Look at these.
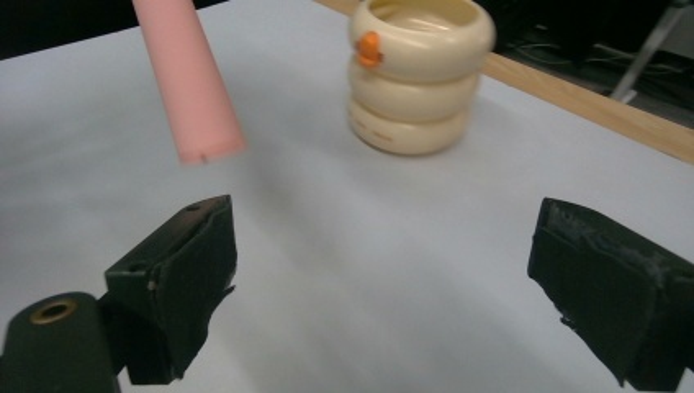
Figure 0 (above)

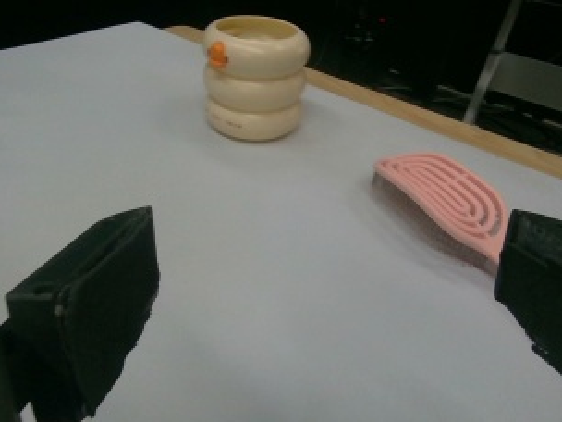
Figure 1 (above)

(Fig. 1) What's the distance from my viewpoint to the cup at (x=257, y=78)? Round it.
0.36 m
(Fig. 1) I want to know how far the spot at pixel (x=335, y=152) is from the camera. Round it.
0.41 m
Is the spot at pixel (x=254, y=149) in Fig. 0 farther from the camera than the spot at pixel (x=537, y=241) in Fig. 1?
yes
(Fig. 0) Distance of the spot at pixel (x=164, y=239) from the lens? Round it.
0.07 m
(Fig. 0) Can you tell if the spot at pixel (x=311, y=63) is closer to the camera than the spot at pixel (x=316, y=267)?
no
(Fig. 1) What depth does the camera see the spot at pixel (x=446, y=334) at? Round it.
0.25 m
